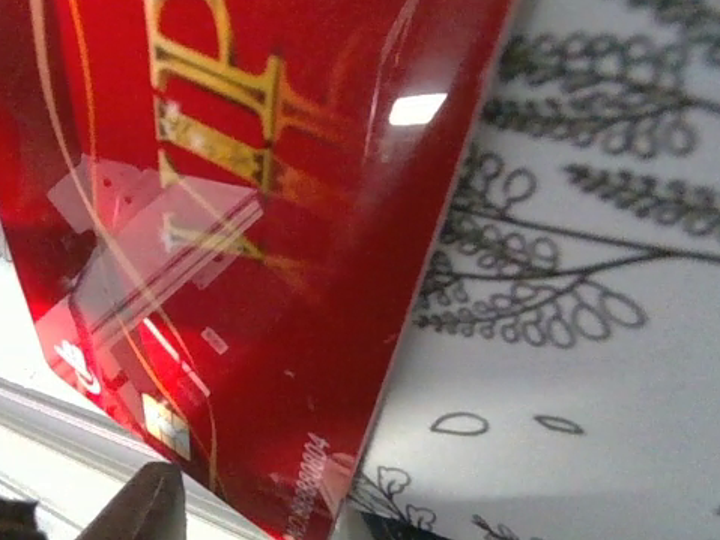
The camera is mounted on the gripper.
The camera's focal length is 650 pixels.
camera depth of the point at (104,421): 4.3 inches
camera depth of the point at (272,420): 2.8 inches
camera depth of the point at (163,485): 3.2 inches
